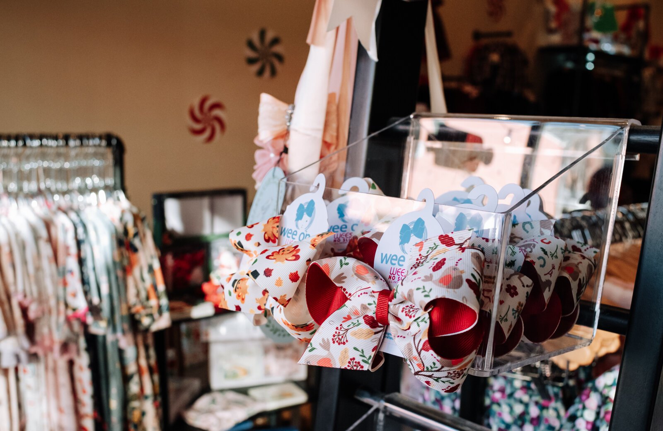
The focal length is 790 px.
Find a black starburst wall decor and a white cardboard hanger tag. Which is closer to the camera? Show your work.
Black starburst wall decor: at (264, 53), depth ≈ 237.7 cm
White cardboard hanger tag: at (305, 215), depth ≈ 68.4 cm
Depths: 68.4 < 237.7
Answer: white cardboard hanger tag
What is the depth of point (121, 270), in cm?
144.1
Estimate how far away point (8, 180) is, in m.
1.445
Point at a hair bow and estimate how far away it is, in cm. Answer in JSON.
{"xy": [406, 309], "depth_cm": 56.1}
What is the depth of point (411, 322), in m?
0.551
